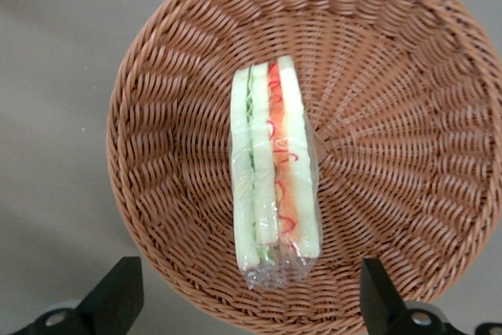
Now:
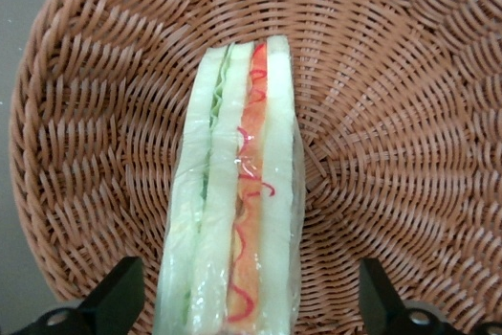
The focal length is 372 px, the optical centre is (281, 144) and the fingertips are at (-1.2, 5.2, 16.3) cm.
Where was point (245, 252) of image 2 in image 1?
[285, 195]
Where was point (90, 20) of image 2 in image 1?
[155, 61]
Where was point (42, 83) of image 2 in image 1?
[128, 108]
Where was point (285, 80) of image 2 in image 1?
[294, 86]
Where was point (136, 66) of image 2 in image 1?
[183, 89]
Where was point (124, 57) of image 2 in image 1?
[176, 84]
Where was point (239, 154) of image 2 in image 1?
[271, 137]
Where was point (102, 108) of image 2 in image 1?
[163, 123]
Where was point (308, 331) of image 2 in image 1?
[332, 272]
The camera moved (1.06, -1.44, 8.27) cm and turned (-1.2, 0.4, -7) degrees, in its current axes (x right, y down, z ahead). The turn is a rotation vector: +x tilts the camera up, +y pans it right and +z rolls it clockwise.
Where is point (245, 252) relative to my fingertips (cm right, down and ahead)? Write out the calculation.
Same point in image 1: (285, 195)
Lens distortion: small
Corrected for the turn = (285, 195) rotated by (1.2, -0.4, 7) degrees = (277, 187)
Parallax in y = 187 − 252 = -65 px
Pixels from centre = 187 − 144 = 43 px
Depth = (focal length × move down − pixels from centre × move ahead) / parallax = (372 × (-1.44) − 43 × 8.27) / (-65) = (-535.68 − 355.61) / (-65) = -891.29 / (-65) = 13.7 cm
Right of the camera = (x − centre x) × depth / focal length = (245 − 281) × 13.7 / 372 = -1.3 cm
Down from the camera = (y − centre y) × depth / focal length = (252 − 144) × 13.7 / 372 = 4.0 cm
From the fingertips = (right, down, depth) − fingertips = (-1.3, 4.0, 13.7) − (-1.2, 5.2, 16.3) = (-0.1, -1.2, -2.6) cm
Between the fingers? maybe
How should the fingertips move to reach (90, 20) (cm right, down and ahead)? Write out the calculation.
Same point in image 1: (155, 61)
Lens distortion: small
Corrected for the turn = (155, 61) rotated by (1.2, -0.4, 7) degrees = (163, 38)
Parallax in x = 163 − 90 = 73 px
Pixels from centre = 163 − 281 = -118 px
Depth = (focal length × move right − pixels from centre × move ahead) / parallax = (372 × 1.06 − (-118) × 8.27) / 73 = (394.32 − (-975.86)) / 73 = 1370.18 / 73 = 18.8 cm
Right of the camera ≈ -9.8 cm
Down from the camera ≈ -6.3 cm
From the fingertips = (right, down, depth) − fingertips = (-9.8, -6.3, 18.8) − (-1.2, 5.2, 16.3) = (-8.6, -11.5, 2.5) cm
Between the fingers? no
